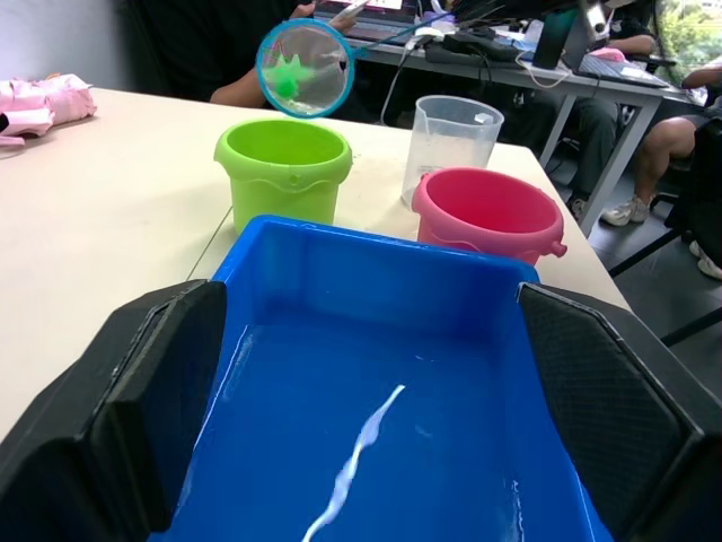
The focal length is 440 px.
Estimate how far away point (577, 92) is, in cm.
108.3
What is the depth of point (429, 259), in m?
0.284
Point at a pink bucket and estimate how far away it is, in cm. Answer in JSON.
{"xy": [485, 211], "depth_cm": 40.1}
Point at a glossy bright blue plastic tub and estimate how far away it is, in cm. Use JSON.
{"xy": [342, 316], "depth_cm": 31.3}
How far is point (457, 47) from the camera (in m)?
1.089
